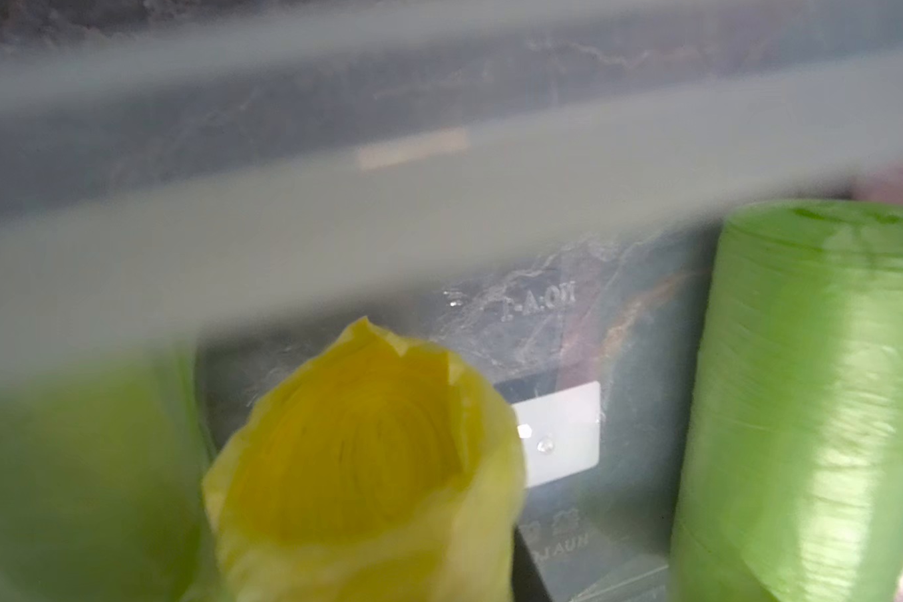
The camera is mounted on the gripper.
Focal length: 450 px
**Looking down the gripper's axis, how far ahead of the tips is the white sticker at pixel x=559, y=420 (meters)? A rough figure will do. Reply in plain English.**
Looking down the gripper's axis, the fingertips are behind the white sticker at pixel x=559, y=420 by 0.04m.

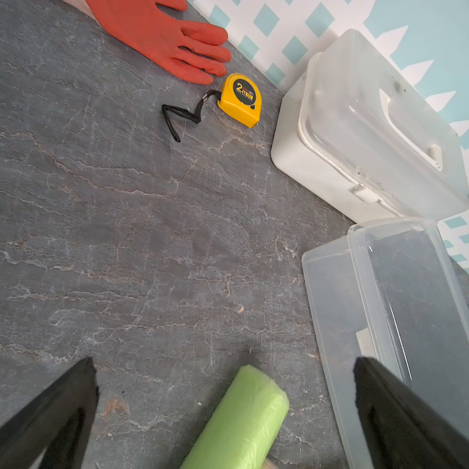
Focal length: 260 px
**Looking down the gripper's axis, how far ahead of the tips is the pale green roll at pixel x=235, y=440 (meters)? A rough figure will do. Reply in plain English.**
Looking down the gripper's axis, the fingertips are behind the pale green roll at pixel x=235, y=440 by 0.05m.

